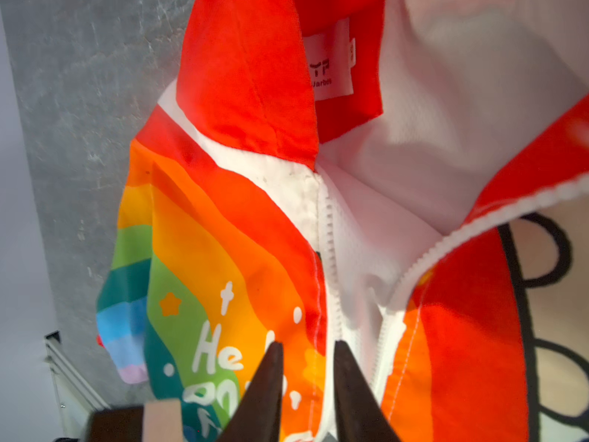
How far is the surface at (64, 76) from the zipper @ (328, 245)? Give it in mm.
367mm
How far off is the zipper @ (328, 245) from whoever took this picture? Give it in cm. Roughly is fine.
12cm
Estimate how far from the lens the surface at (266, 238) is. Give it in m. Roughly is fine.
0.14m
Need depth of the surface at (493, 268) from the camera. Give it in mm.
90mm
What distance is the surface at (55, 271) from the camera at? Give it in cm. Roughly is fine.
45cm
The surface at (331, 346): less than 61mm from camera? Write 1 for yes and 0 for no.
0
